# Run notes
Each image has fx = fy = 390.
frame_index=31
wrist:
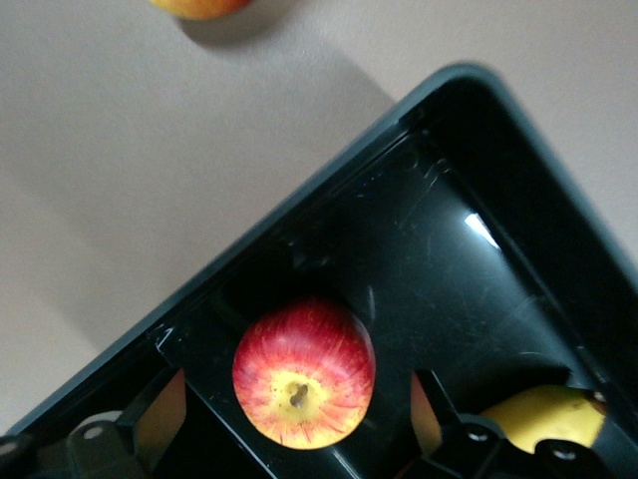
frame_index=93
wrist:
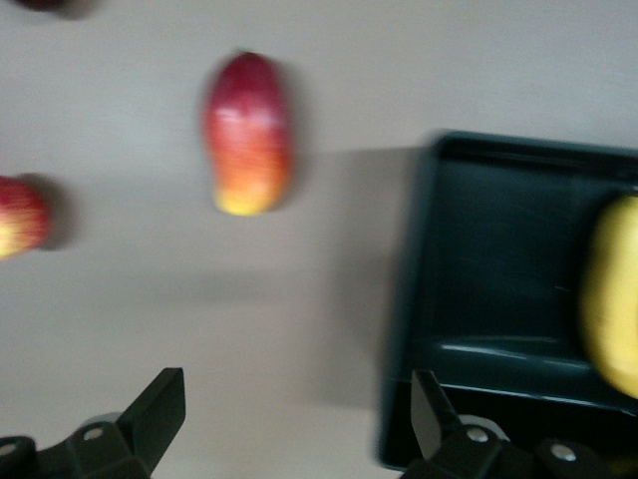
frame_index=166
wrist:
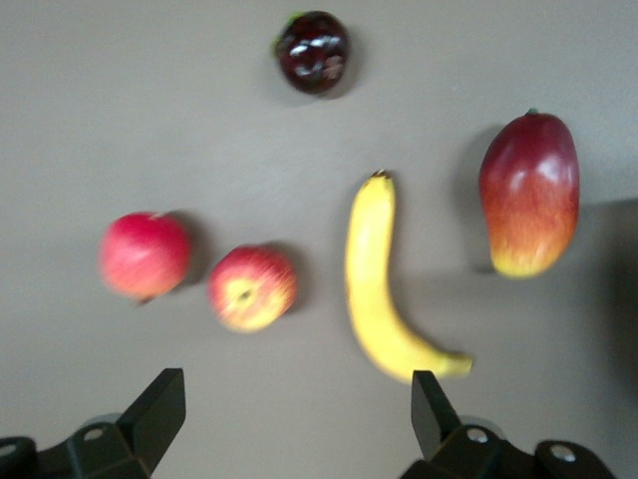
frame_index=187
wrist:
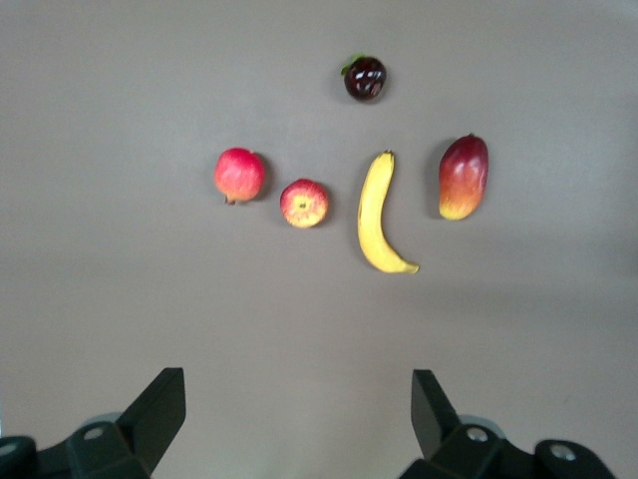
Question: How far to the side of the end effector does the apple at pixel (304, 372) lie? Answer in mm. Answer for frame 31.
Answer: Right 2 millimeters

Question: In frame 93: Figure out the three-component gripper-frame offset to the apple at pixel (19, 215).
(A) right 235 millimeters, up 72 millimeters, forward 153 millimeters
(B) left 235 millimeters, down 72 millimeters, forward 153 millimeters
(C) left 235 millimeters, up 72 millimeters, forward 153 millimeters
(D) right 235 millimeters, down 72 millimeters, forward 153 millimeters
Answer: C

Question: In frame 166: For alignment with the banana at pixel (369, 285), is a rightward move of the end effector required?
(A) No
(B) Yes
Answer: B

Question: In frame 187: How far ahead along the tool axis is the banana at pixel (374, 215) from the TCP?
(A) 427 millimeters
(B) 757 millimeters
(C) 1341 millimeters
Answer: A

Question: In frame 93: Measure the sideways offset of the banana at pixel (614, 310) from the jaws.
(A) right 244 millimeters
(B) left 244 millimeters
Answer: A

